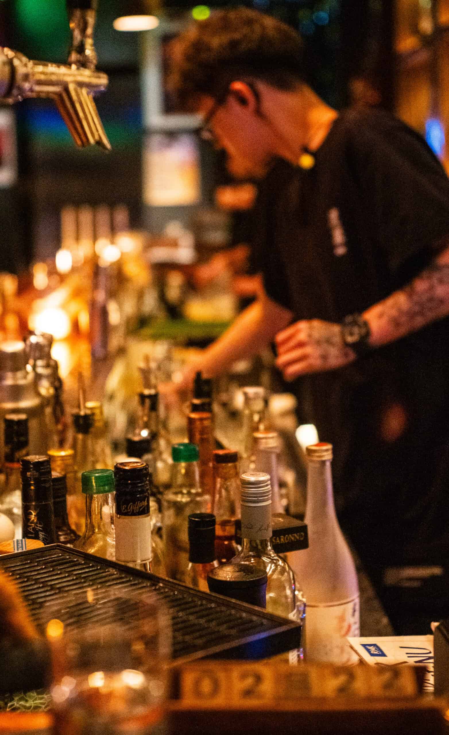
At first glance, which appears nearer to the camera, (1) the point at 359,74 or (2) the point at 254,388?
(2) the point at 254,388

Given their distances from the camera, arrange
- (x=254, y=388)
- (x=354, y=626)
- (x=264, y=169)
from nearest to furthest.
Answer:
(x=354, y=626)
(x=254, y=388)
(x=264, y=169)

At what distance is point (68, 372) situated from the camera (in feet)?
7.47

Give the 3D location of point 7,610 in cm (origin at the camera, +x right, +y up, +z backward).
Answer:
(-16, -18, -57)

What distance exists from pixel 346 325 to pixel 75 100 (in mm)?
864

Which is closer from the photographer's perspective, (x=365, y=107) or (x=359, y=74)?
(x=365, y=107)

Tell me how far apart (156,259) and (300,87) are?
4.92m

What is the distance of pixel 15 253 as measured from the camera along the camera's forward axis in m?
9.43

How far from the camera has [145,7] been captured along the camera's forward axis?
5.43 metres

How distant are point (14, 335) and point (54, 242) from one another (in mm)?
7847

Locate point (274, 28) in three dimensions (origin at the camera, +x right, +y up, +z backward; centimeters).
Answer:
(13, 86, -200)

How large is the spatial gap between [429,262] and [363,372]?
34 cm

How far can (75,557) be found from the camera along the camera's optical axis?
2.71ft

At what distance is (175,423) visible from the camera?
7.00 feet

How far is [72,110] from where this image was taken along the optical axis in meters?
1.22

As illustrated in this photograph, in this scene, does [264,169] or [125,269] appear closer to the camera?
[264,169]

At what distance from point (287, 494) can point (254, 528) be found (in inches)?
24.9

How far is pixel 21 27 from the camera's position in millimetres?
9008

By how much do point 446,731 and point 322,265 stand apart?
157 centimetres

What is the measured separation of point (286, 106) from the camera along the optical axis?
2.06 meters

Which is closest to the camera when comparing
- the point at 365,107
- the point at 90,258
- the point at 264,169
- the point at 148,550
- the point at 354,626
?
the point at 148,550

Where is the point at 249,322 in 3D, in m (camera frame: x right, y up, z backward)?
(0.08, 0.15, -2.56)

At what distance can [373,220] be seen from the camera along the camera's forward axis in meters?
1.89
